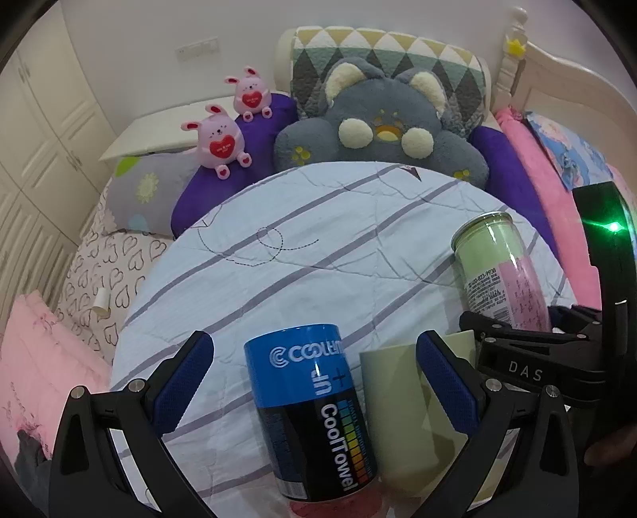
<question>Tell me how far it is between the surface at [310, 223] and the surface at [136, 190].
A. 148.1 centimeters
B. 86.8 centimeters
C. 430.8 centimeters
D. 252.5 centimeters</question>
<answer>B. 86.8 centimeters</answer>
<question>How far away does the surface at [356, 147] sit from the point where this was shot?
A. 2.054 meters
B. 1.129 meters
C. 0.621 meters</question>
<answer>C. 0.621 meters</answer>
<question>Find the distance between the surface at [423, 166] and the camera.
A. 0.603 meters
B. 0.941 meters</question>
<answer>A. 0.603 meters</answer>
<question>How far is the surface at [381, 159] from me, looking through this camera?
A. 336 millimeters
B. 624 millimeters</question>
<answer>B. 624 millimeters</answer>
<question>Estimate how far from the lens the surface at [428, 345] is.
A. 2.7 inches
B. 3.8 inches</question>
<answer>B. 3.8 inches</answer>
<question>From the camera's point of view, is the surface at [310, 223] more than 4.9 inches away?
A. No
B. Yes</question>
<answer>B. Yes</answer>
